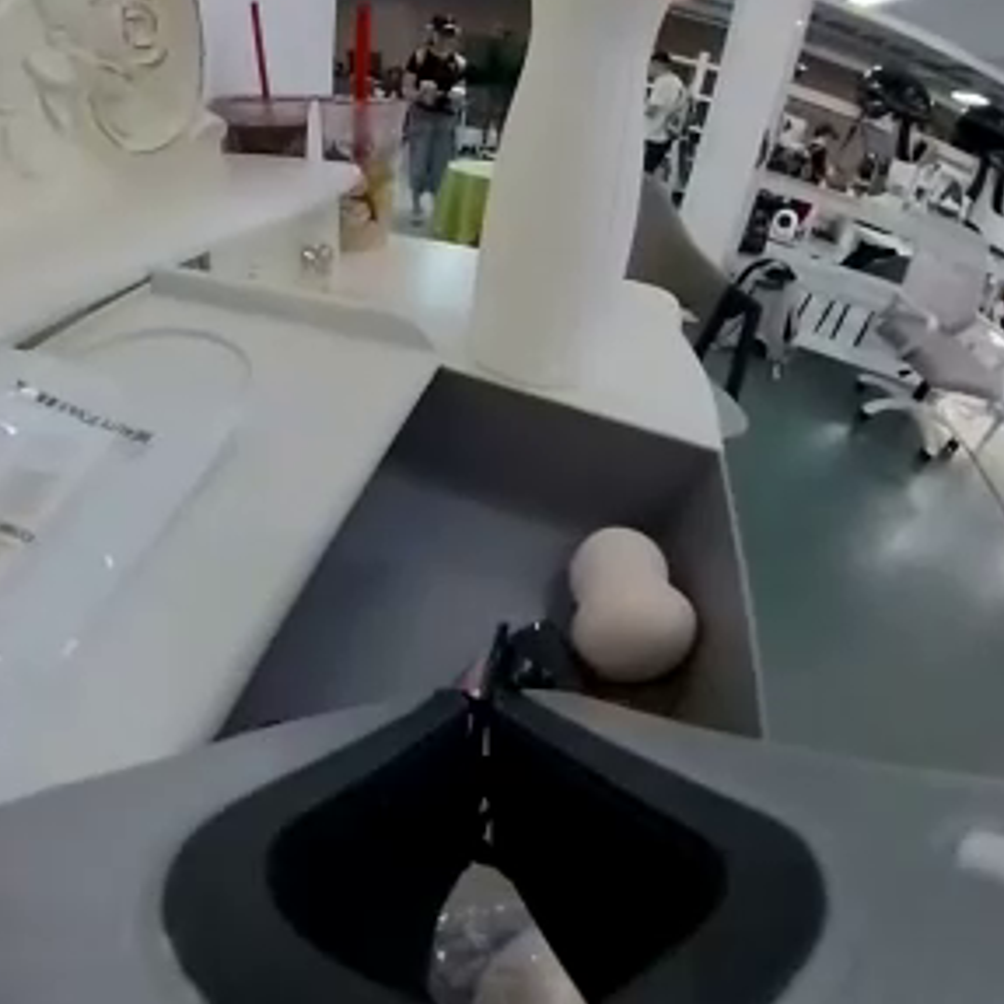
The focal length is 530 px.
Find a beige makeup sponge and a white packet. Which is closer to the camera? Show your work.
Beige makeup sponge: pixel (627, 606), depth ≈ 16.0 cm
White packet: pixel (5, 519), depth ≈ 10.7 cm
Compare the depths: 10.7 < 16.0
Answer: white packet
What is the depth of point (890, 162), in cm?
200.6
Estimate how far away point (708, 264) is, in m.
1.071
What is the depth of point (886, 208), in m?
2.215
